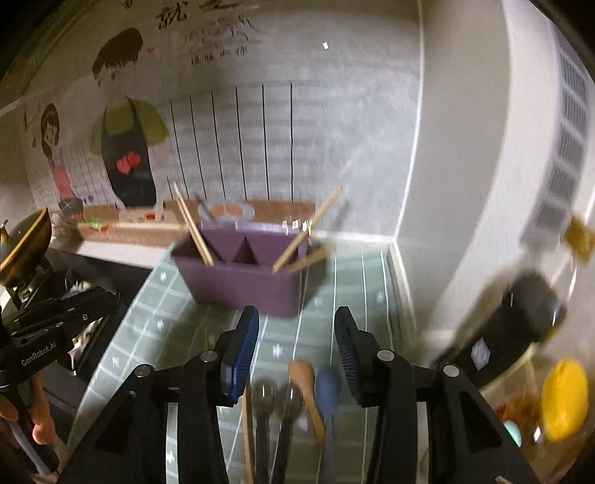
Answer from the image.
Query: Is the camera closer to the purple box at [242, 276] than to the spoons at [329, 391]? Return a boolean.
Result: false
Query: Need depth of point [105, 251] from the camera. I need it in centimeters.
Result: 47.2 cm
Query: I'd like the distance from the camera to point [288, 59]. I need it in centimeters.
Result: 23.1 cm
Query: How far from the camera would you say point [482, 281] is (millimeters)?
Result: 175 mm
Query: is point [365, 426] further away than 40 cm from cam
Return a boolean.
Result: false
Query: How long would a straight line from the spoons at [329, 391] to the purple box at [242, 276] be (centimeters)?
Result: 17.9 cm
